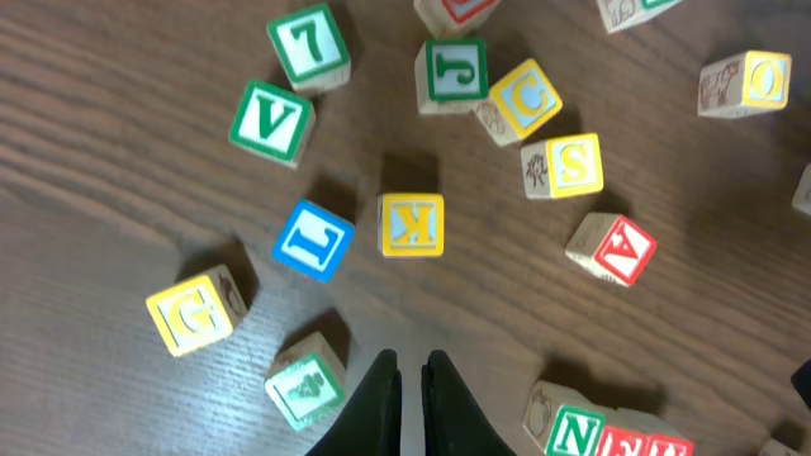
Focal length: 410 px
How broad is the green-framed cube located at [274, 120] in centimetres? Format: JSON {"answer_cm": 3.2}
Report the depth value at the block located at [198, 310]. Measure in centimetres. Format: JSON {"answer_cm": 18.7}
